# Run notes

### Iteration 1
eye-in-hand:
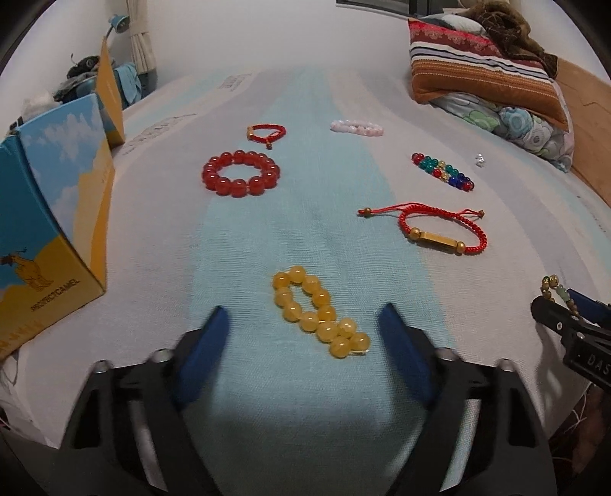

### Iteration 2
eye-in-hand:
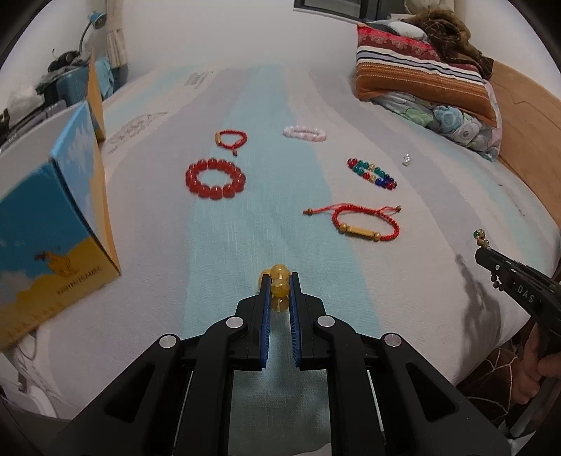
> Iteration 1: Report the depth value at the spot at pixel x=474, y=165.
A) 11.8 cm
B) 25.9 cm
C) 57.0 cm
B

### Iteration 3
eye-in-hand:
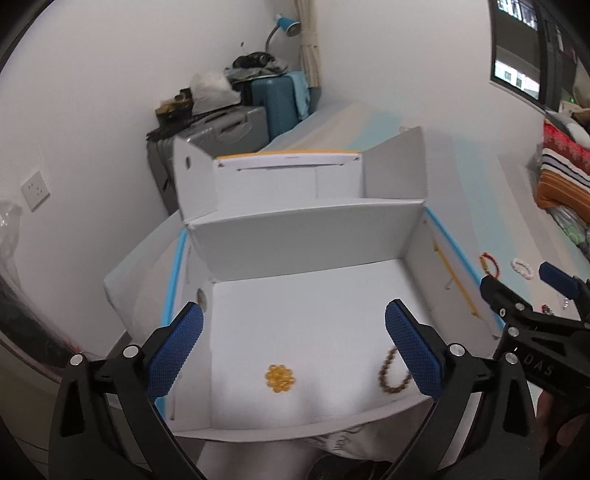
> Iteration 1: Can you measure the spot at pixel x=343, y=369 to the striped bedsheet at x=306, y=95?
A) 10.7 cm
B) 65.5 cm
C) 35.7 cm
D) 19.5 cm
B

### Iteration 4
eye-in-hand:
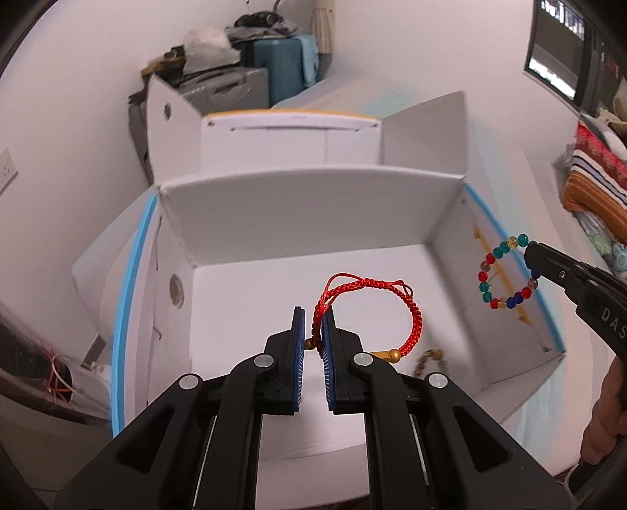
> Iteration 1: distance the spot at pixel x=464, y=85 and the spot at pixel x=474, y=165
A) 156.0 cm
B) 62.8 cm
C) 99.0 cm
B

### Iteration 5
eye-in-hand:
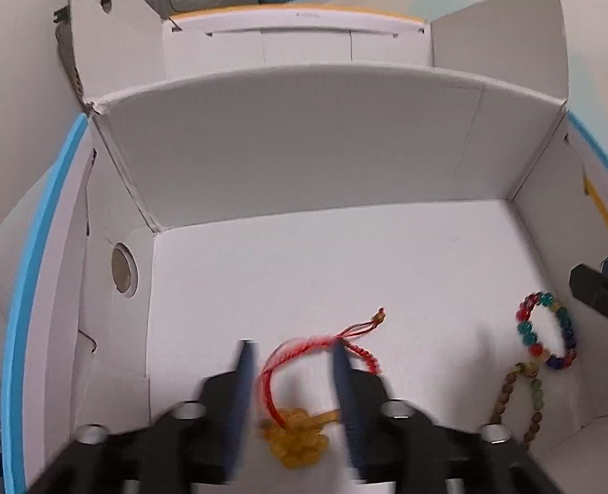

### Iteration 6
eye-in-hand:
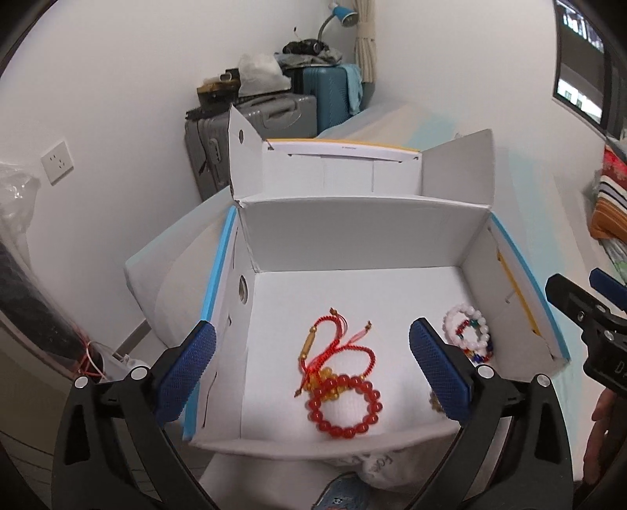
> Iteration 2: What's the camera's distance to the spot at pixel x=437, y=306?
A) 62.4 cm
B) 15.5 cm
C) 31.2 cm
B
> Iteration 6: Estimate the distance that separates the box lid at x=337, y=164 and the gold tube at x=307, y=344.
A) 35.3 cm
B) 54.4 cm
A
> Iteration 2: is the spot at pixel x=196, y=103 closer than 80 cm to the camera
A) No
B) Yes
B
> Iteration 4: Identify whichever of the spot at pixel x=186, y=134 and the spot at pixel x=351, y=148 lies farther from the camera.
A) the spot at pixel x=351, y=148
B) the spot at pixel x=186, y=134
A
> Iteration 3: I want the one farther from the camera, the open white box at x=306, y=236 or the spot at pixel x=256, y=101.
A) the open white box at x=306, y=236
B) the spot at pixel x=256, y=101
B
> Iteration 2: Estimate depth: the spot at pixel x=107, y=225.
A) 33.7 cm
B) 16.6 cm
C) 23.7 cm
B
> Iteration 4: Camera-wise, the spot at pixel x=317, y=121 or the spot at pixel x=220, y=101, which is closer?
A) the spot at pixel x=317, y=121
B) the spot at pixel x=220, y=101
A
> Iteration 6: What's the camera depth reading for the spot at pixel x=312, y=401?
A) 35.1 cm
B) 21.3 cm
B
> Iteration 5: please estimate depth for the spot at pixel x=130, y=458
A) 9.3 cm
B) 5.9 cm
B
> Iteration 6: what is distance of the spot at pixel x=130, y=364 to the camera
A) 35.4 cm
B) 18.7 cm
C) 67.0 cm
C
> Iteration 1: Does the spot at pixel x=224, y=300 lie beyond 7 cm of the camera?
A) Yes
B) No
A
